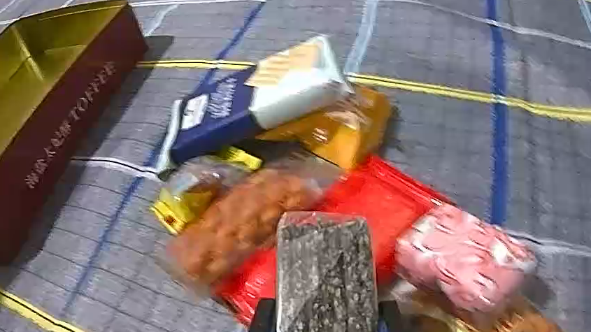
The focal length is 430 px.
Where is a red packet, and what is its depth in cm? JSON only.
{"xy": [378, 191], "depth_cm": 21.3}
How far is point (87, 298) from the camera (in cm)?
20.2
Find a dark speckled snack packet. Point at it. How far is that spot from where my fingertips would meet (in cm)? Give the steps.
Where the fingertips would meet: pixel (329, 316), depth ≈ 12.9 cm
Dark speckled snack packet: pixel (324, 255), depth ≈ 11.5 cm
Forward = object depth - fingertip depth = 11.5 - 12.9 = -1.4 cm
Right of the fingertips ≈ -0.1 cm
Down from the fingertips ≈ -2.1 cm
Distance = √(forward² + right² + down²) = √((-1.4)² + (-0.1)² + (-2.1)²) = 2.5 cm
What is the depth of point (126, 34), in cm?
31.0
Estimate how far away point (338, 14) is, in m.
0.344
